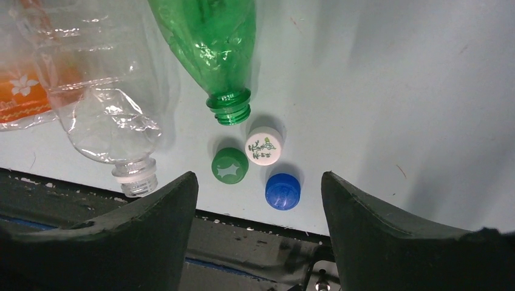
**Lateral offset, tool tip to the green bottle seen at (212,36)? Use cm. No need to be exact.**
About 3 cm left, I think.

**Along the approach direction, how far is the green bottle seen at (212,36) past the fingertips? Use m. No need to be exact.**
The green bottle seen at (212,36): 0.07 m.

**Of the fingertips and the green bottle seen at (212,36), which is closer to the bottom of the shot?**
The fingertips are closer to the bottom edge than the green bottle seen at (212,36).

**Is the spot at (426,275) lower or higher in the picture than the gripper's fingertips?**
The spot at (426,275) is lower in the picture.

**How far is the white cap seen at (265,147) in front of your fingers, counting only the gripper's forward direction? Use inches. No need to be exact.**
2 in along the approach axis.

